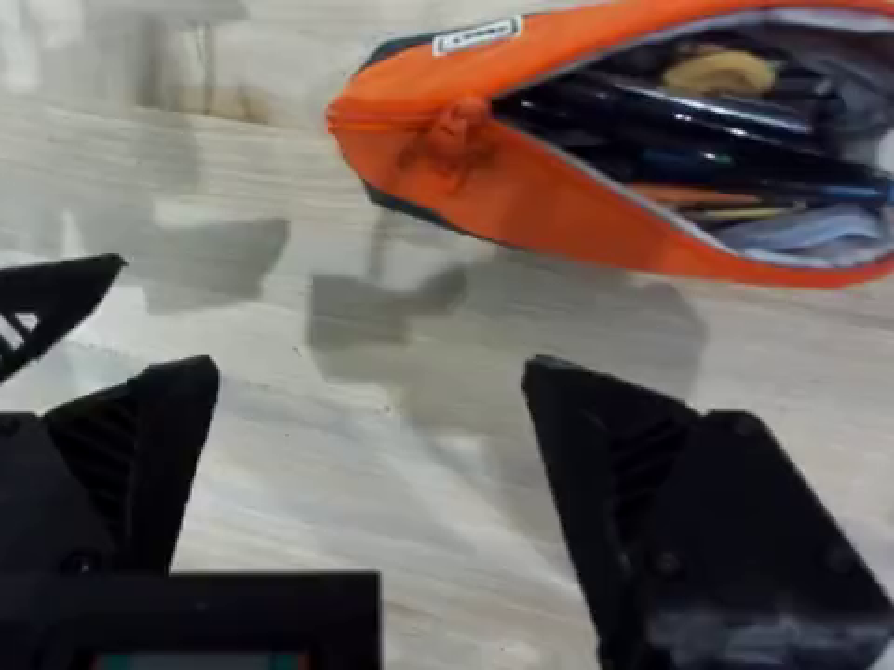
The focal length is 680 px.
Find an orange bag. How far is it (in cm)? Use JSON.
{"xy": [563, 177], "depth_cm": 24.0}
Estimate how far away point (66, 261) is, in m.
0.207
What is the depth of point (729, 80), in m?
0.276
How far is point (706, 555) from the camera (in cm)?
10.9
